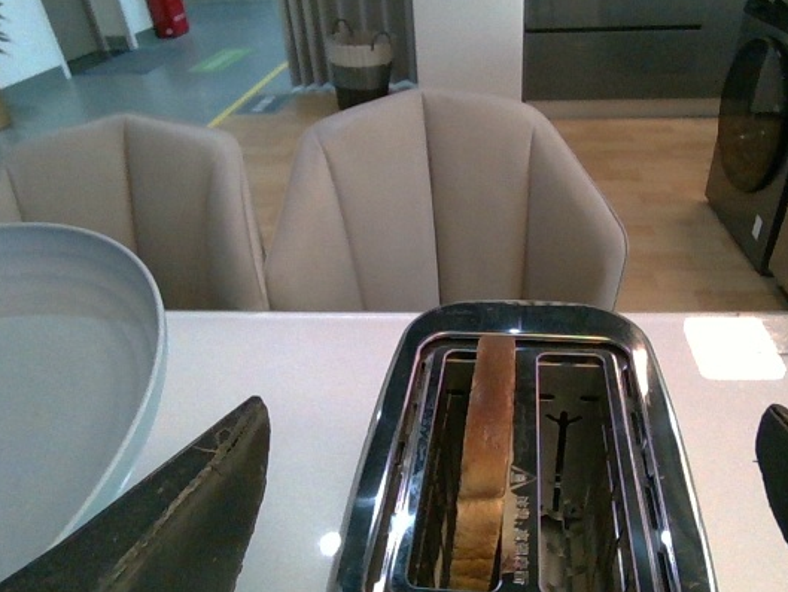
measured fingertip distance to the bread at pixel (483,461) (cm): 15
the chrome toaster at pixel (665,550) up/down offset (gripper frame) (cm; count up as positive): -14
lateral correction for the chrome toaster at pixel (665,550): right
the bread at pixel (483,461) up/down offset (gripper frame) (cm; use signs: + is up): -11
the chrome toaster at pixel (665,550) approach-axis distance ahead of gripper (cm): 8
